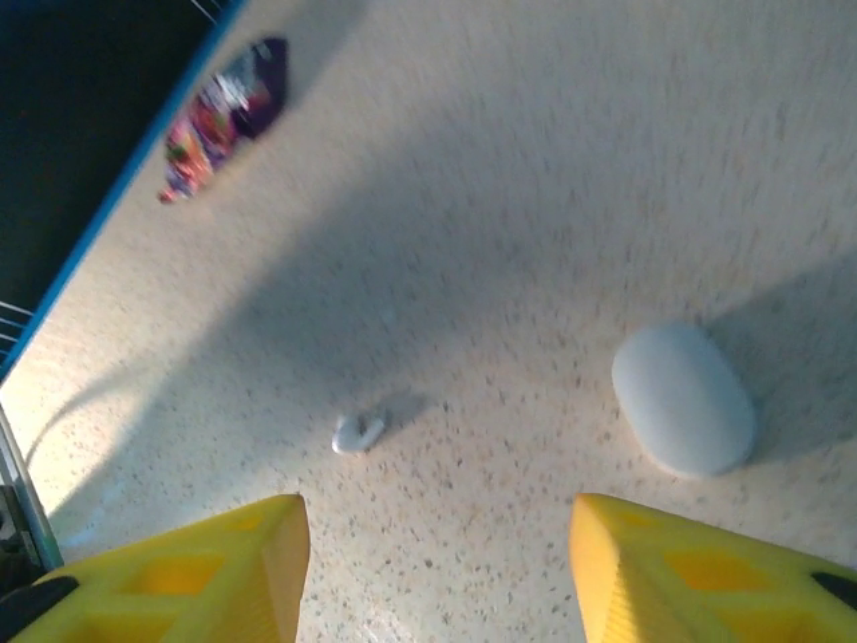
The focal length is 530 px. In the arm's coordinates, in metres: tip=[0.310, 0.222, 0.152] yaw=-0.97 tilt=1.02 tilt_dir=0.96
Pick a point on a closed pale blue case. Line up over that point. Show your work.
Closed pale blue case: at (683, 398)
Going straight down, the gripper lands at: (621, 557)
Error right in the image ≈ 0.036 m
Error up in the image ≈ 0.051 m
Image right, in the arm's axes = (cos(yaw), sin(yaw)) = (cos(-0.97), sin(-0.97)) = (0.565, -0.825)
Image up, in the arm's axes = (-sin(yaw), cos(yaw)) = (0.825, 0.565)
Move = error right · image right + error up · image up = 0.036 · (0.565, -0.825) + 0.051 · (0.825, 0.565) = (0.062, -0.001) m
Target = tip + move = (0.310, 0.222) + (0.062, -0.001) = (0.372, 0.221) m
Length of the move = √(0.062² + (-0.001)²) = 0.062 m
Lined up before the move (within 0.02 m)? 0.062 ≥ 0.02, so no
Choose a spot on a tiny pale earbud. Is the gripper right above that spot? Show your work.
Tiny pale earbud: at (356, 432)
Going straight down, the gripper lands at: (621, 557)
Error right in the image ≈ -0.128 m
Error up in the image ≈ 0.067 m
Image right, in the arm's axes = (cos(yaw), sin(yaw)) = (cos(-0.97), sin(-0.97)) = (0.565, -0.825)
Image up, in the arm's axes = (-sin(yaw), cos(yaw)) = (0.825, 0.565)
Move = error right · image right + error up · image up = -0.128 · (0.565, -0.825) + 0.067 · (0.825, 0.565) = (-0.017, 0.143) m
Target = tip + move = (0.310, 0.222) + (-0.017, 0.143) = (0.293, 0.365) m
Length of the move = √((-0.017)² + 0.143²) = 0.144 m
Lined up (within 0.02 m)? 0.144 ≥ 0.02, so no
